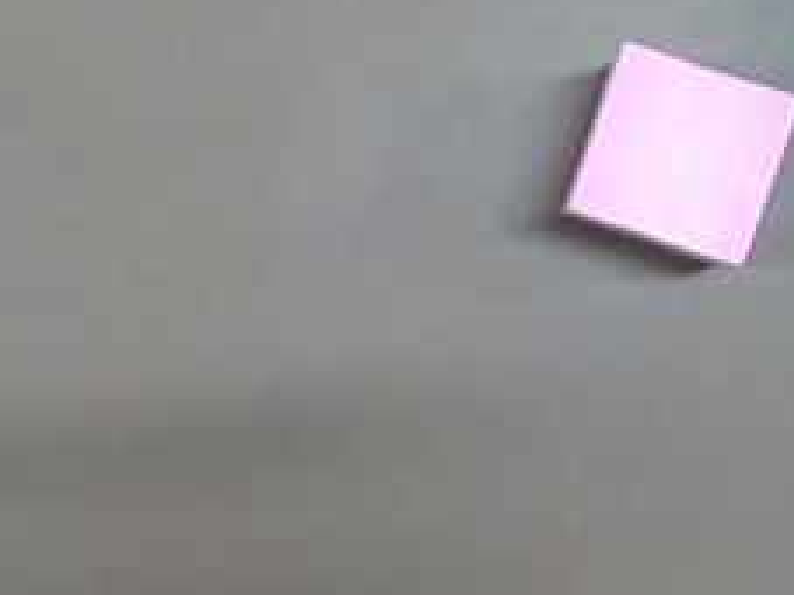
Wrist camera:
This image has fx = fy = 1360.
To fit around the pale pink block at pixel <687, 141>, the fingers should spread 2.5 in.
